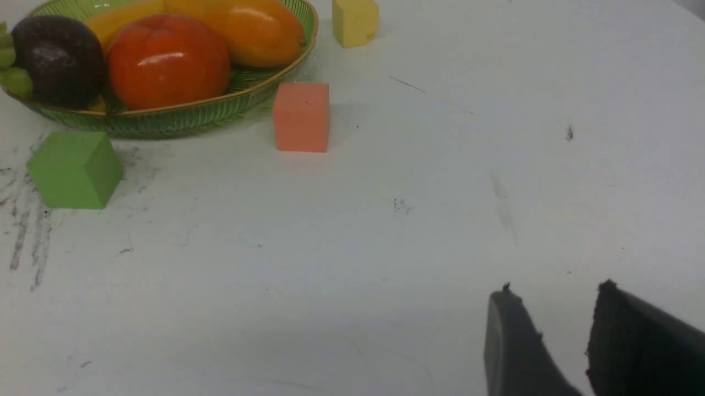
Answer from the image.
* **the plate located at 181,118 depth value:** 13 inches
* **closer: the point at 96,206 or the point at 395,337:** the point at 395,337
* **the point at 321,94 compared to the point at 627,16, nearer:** the point at 321,94
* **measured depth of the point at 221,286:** 11 inches
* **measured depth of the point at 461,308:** 10 inches
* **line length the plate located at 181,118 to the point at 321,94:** 4 inches
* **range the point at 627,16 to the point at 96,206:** 21 inches
